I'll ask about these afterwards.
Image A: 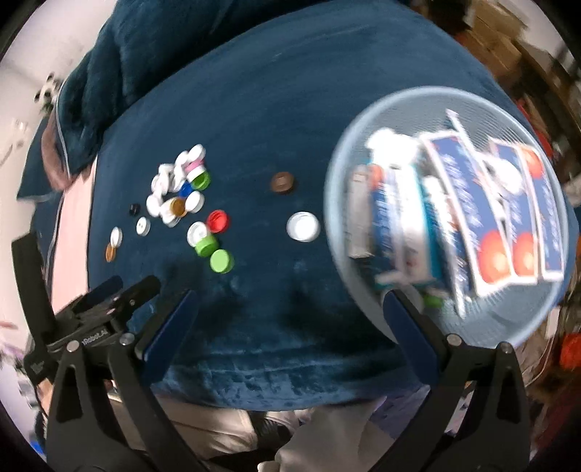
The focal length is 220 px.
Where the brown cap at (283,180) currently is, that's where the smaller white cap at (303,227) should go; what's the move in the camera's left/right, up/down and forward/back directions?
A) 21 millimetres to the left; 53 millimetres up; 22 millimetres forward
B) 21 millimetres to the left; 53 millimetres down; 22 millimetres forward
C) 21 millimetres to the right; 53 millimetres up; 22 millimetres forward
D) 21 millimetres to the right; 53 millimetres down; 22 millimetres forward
A)
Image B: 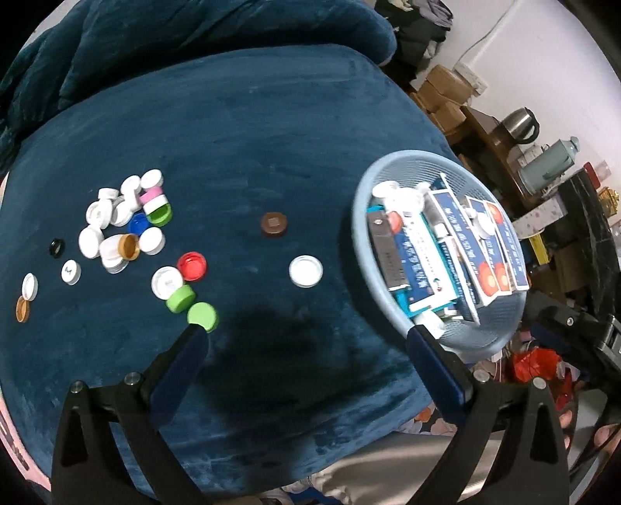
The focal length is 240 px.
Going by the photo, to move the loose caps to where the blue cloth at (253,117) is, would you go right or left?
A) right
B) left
A)
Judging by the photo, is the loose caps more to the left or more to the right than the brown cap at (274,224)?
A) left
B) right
A)
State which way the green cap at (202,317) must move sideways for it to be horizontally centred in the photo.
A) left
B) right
B)
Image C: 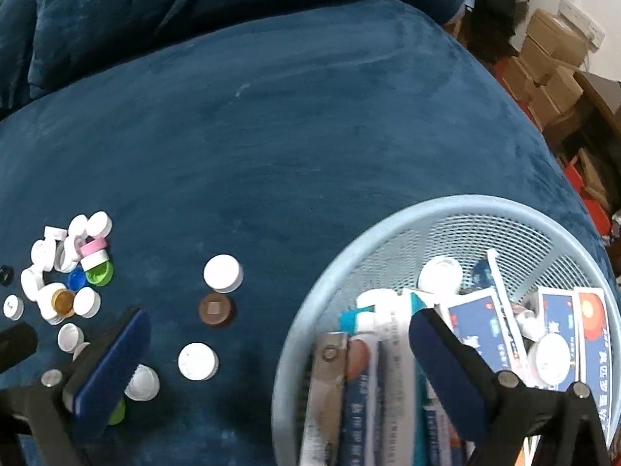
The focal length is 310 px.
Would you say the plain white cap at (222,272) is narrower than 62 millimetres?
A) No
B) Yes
B)
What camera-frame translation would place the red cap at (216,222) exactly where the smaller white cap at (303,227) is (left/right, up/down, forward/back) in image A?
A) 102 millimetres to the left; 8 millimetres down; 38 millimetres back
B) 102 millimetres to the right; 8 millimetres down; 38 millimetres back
B)
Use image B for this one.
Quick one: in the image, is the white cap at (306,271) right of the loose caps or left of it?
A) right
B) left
A)
